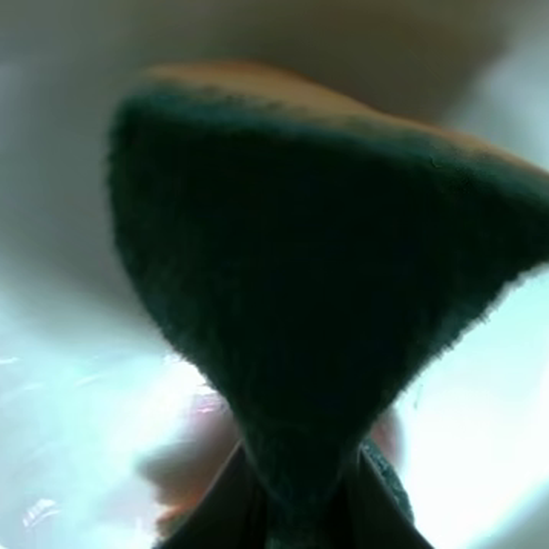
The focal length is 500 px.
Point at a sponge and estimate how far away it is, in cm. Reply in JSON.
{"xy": [333, 227], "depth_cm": 6.3}
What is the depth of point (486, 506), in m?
0.146
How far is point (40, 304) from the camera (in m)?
0.096
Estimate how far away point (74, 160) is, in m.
0.084
